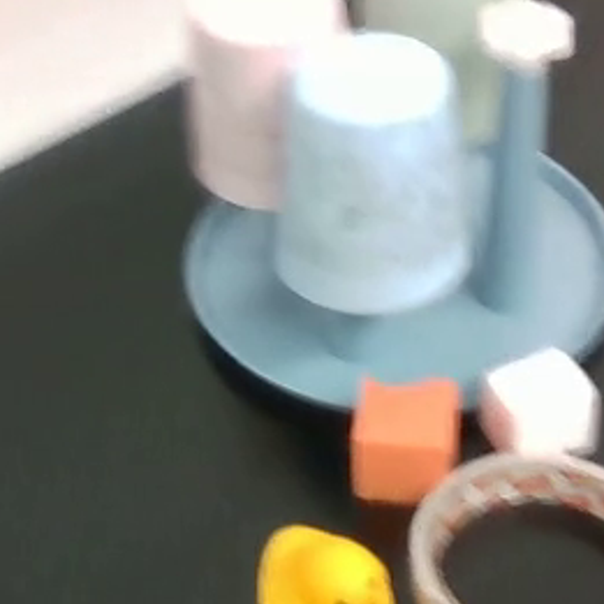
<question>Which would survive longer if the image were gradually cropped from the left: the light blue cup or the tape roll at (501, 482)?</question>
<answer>the tape roll</answer>
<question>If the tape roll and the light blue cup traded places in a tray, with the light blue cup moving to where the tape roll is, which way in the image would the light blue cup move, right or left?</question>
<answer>right</answer>
